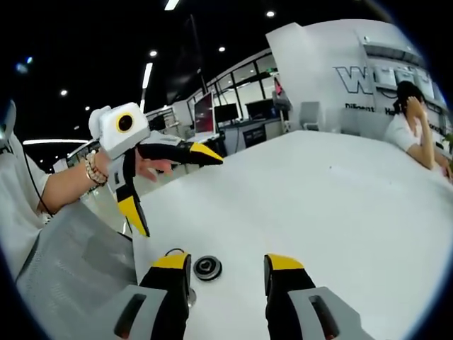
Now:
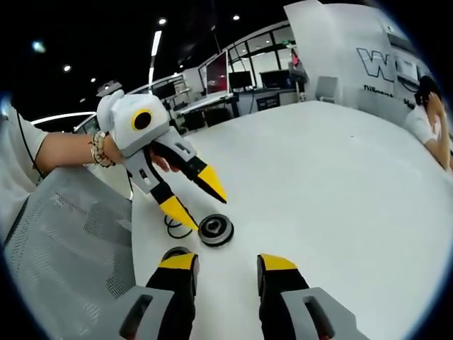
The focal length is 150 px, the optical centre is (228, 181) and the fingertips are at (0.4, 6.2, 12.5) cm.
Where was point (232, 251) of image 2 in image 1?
[222, 283]
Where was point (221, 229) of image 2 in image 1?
[212, 267]
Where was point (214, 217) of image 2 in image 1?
[205, 258]
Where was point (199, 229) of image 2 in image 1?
[193, 267]
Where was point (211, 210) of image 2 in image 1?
[203, 250]
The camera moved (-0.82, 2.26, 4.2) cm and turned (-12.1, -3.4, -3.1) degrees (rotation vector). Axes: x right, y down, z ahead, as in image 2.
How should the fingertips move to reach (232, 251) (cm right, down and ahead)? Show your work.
In image 1: (222, 283)
Lens distortion: too large to triangulate
Estimated depth ≈ 15.6 cm
Right of the camera ≈ 0.5 cm
Down from the camera ≈ 7.9 cm
From the fingertips = (right, down, depth) - fingertips = (0.5, 7.9, 15.6) - (0.4, 6.2, 12.5) = (0.1, 1.7, 3.1) cm
Between the fingers? no
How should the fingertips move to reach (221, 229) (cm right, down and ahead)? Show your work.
In image 1: (212, 267)
Lens distortion: too large to triangulate
Estimated depth ≈ 16.4 cm
Right of the camera ≈ -0.7 cm
Down from the camera ≈ 5.4 cm
From the fingertips = (right, down, depth) - fingertips = (-0.7, 5.4, 16.4) - (0.4, 6.2, 12.5) = (-1.1, -0.8, 3.9) cm
Between the fingers? no
